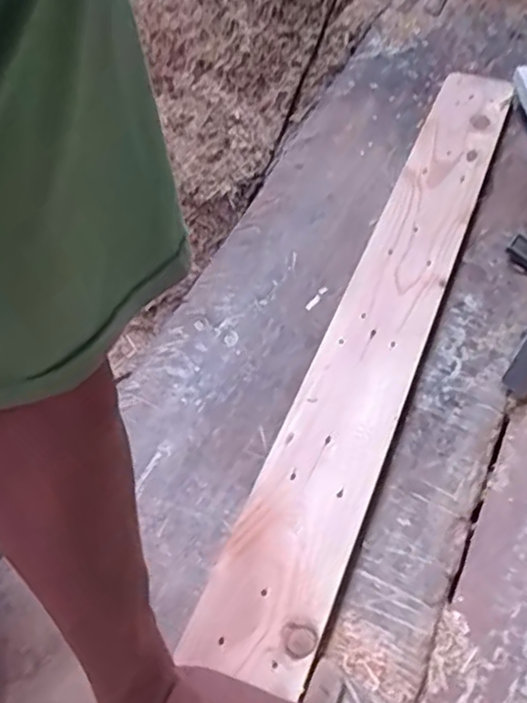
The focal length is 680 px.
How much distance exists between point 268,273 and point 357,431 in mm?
222

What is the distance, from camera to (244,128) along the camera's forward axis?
1.263 meters

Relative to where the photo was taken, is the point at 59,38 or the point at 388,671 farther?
the point at 388,671

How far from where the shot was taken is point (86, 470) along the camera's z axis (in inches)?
14.11

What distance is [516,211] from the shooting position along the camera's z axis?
31.47 inches

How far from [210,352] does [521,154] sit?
0.444 m

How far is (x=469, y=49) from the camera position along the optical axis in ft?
2.851

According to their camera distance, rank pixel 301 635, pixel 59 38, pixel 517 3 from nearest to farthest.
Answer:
pixel 59 38, pixel 301 635, pixel 517 3

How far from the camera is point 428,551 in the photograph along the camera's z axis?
22.54 inches

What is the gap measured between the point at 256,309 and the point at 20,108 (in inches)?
19.81

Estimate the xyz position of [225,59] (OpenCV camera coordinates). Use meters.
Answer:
(-0.068, -0.529, 1.253)

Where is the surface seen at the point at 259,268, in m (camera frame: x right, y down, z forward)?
(-0.004, -0.091, 0.750)

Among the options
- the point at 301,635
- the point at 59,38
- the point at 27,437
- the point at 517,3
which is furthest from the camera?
the point at 517,3

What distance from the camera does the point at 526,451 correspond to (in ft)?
2.131

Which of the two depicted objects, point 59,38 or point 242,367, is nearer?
point 59,38

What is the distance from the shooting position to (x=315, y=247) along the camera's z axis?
0.779 meters

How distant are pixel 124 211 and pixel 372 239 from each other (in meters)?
0.488

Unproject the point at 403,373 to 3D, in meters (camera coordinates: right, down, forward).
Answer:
(0.133, 0.021, 0.649)

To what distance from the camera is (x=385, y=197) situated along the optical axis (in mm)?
782

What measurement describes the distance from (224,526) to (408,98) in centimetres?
59.4

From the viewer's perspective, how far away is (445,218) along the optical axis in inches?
29.15

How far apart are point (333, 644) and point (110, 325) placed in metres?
0.342

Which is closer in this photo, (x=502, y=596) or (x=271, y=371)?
(x=502, y=596)
